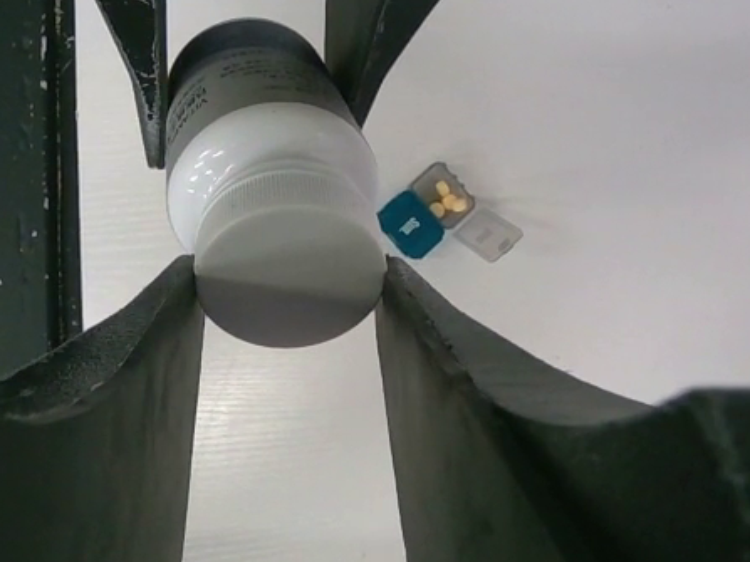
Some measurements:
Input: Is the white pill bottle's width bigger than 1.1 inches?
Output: yep
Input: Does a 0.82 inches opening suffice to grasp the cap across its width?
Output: nope
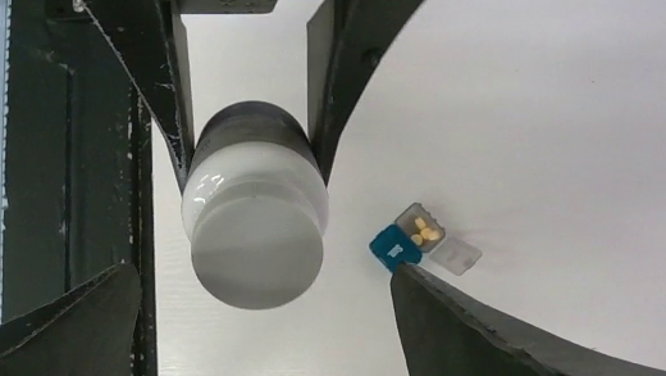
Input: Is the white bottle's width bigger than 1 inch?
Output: yep
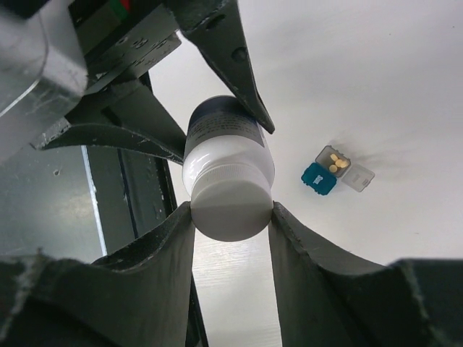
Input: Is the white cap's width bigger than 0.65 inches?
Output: yep
